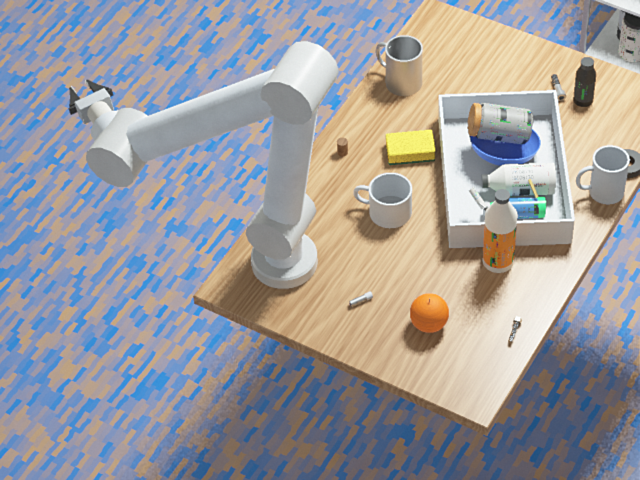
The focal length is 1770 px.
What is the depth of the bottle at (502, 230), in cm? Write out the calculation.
Real size ≈ 6.3 cm
Endpoints: (484, 230), (515, 231)
Size in pixels = √((515 - 484)² + (231 - 230)²) = 31 px
Distance from the camera = focal length · real size / size in pixels = 1770 · 6.3 / 31 = 359.7 cm
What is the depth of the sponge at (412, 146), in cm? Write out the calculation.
Real size ≈ 10.1 cm
Endpoints: (387, 149), (433, 145)
Size in pixels = √((433 - 387)² + (149 - 145)²) = 46 px
Distance from the camera = focal length · real size / size in pixels = 1770 · 10.1 / 46 = 388.6 cm
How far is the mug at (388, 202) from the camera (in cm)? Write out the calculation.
Real size ≈ 11.6 cm
Endpoints: (376, 177), (400, 225)
Size in pixels = √((400 - 376)² + (225 - 177)²) = 54 px
Distance from the camera = focal length · real size / size in pixels = 1770 · 11.6 / 54 = 380.2 cm
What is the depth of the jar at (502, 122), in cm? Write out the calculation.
Real size ≈ 13.8 cm
Endpoints: (468, 118), (531, 127)
Size in pixels = √((531 - 468)² + (127 - 118)²) = 64 px
Distance from the camera = focal length · real size / size in pixels = 1770 · 13.8 / 64 = 381.7 cm
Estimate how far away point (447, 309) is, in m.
3.574
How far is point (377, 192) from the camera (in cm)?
381.6
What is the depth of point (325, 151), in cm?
393.6
